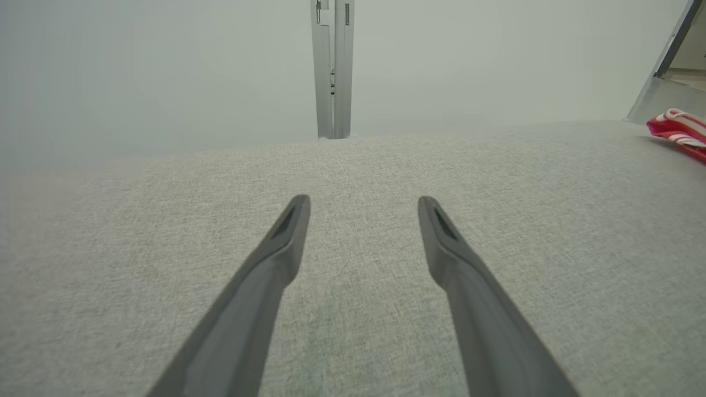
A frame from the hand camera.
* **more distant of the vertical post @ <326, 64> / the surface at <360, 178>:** The vertical post @ <326, 64>.
